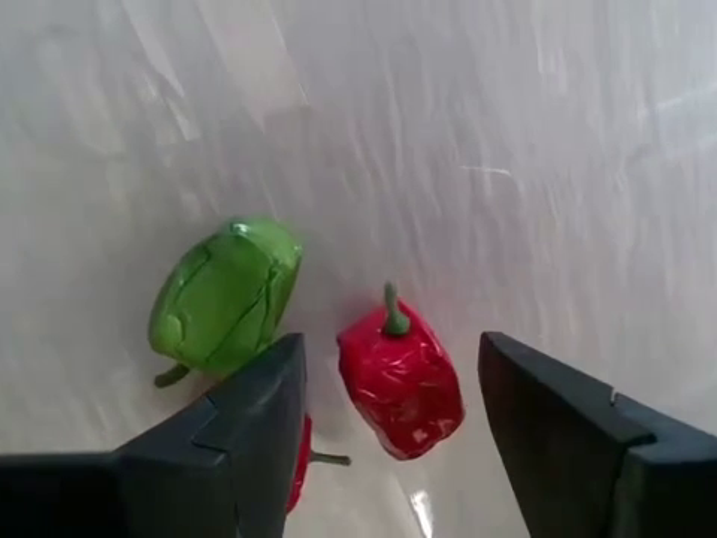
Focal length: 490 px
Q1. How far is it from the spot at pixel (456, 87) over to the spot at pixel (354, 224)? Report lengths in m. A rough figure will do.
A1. Straight line: 0.04 metres.

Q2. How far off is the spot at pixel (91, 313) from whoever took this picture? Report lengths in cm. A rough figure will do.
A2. That's 12 centimetres.

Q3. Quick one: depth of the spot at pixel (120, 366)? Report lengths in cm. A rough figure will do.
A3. Somewhere near 12 centimetres.

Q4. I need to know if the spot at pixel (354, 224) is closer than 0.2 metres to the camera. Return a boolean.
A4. True

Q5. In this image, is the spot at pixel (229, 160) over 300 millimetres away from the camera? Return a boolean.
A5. False

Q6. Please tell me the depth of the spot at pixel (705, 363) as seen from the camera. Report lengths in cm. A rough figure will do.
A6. Roughly 14 centimetres.

